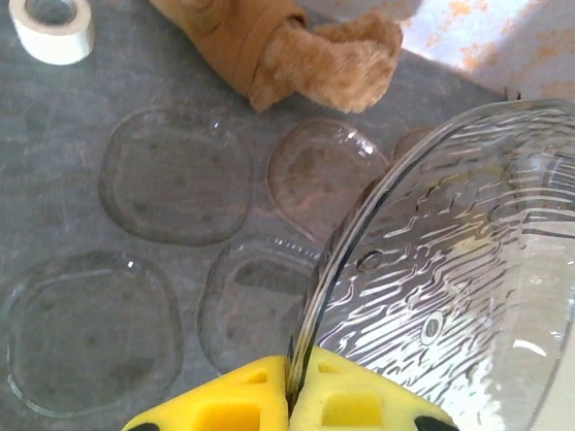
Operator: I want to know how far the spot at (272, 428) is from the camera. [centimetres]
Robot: Somewhere near 6.1 cm.
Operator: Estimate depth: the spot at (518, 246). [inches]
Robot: 6.1 in or so.
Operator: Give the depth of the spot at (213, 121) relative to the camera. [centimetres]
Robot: Somewhere near 43.8 cm.
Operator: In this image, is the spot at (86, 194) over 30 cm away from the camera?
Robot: yep
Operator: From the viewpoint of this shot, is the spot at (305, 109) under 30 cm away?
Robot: nope
